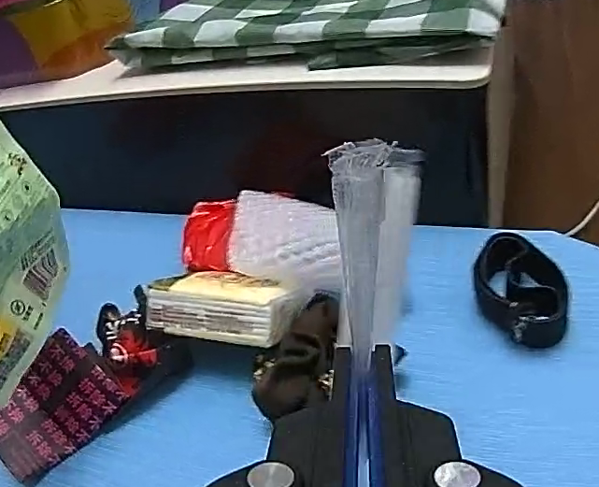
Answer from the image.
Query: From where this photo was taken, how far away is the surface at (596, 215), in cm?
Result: Somewhere near 77.6 centimeters.
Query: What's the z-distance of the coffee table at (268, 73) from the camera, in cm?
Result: 33.4 centimeters from the camera.
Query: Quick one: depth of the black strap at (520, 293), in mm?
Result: Roughly 264 millimeters from the viewpoint.
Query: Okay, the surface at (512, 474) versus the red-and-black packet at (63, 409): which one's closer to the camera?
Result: It's the surface at (512, 474).
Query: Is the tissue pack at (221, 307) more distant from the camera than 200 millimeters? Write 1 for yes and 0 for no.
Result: 1
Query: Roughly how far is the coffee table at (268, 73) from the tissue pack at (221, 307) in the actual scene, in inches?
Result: The distance is about 5.8 inches.
